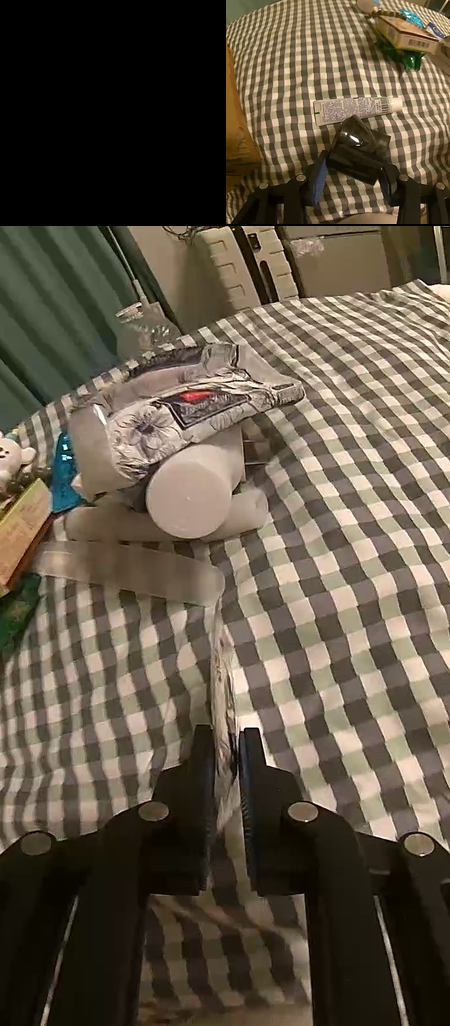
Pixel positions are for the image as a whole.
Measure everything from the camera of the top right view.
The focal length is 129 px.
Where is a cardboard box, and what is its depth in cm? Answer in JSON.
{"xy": [406, 34], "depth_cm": 12.6}
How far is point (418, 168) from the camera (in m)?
0.149
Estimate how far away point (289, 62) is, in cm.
16.3
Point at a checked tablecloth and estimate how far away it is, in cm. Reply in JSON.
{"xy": [294, 61], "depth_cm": 16.4}
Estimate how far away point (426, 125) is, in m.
0.159
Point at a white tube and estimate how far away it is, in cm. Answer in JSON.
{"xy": [356, 109], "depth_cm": 15.7}
